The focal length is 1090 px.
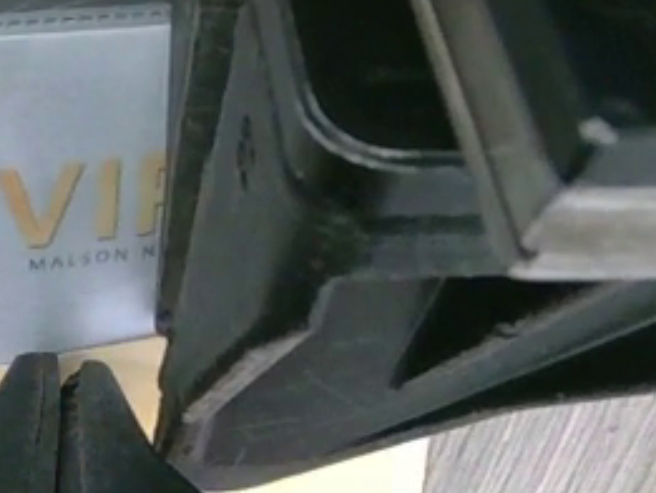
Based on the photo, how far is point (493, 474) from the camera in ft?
0.69

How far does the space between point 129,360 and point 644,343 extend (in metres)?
0.07

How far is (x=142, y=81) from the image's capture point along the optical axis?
0.419ft

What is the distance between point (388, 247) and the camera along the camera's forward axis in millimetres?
70

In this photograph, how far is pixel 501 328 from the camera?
0.10 meters

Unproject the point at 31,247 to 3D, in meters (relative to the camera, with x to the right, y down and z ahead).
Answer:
(-0.037, 0.000, 0.133)

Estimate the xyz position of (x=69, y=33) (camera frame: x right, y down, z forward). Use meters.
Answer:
(-0.029, -0.024, 0.121)

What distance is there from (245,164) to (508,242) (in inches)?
1.22

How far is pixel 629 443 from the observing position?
222 millimetres

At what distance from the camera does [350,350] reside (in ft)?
0.35

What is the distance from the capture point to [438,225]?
6.9cm

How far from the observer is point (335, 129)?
0.06m

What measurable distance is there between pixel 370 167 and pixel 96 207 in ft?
0.26

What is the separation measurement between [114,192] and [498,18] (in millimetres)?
87

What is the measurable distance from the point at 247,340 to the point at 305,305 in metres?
0.01

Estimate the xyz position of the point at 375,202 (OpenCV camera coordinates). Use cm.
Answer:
(0.2, -0.3, 6.6)

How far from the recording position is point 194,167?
0.390ft
